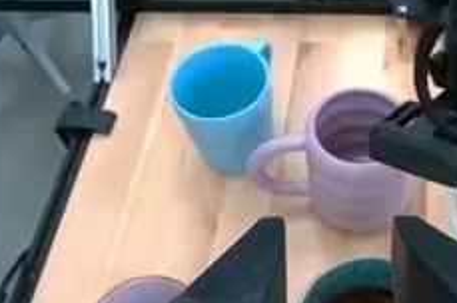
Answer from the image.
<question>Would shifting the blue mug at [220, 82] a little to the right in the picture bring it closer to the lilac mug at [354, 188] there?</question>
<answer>Yes</answer>
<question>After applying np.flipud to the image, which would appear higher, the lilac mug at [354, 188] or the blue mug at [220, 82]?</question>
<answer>The lilac mug</answer>
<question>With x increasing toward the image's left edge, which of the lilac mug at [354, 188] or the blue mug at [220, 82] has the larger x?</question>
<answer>The blue mug</answer>
